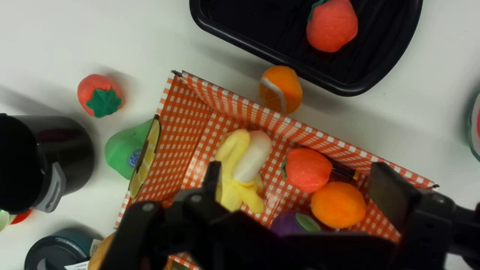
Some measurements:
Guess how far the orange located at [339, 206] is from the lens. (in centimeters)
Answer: roughly 29.4 centimeters
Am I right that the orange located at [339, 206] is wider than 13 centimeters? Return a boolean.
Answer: false
